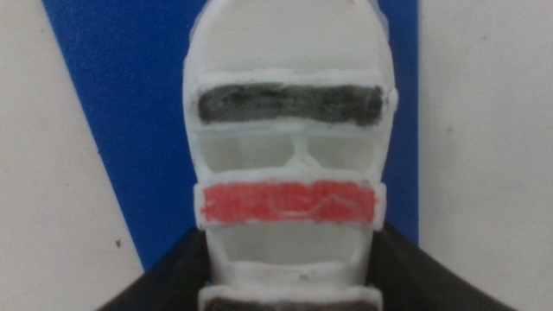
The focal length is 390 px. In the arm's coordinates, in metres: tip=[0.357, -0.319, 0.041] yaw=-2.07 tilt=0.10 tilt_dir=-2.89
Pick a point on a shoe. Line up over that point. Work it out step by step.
Shoe: at (289, 155)
Where the gripper would land: (283, 197)
Offset right in the picture ≈ -0.001 m
Offset up in the picture ≈ 0.037 m
Picture right, in the arm's axes = (cos(yaw), sin(yaw)) = (cos(-2.07), sin(-2.07)) = (-0.479, -0.878)
Picture up, in the arm's axes = (-sin(yaw), cos(yaw)) = (0.878, -0.479)
Move = offset right × picture right + offset up × picture up = -0.001 × (-0.479, -0.878) + 0.037 × (0.878, -0.479) = (0.033, -0.017) m
New position = tip + move = (0.357, -0.319) + (0.033, -0.017) = (0.390, -0.336) m
Distance to move = √(0.033² + (-0.017)²) = 0.037 m
Lined up before the move (within 0.02 m)? 0.037 ≥ 0.02, so no
